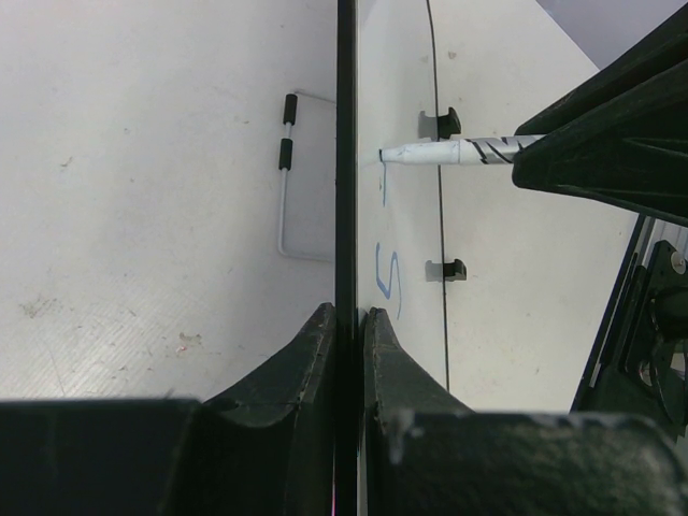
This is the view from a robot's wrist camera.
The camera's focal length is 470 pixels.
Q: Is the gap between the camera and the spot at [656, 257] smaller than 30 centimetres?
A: No.
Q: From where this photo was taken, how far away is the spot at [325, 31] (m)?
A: 0.449
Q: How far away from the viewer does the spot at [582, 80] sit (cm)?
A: 58.6
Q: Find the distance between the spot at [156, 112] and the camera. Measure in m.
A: 0.371
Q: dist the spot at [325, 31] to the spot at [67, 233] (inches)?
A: 11.4
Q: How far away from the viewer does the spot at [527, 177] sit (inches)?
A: 6.2
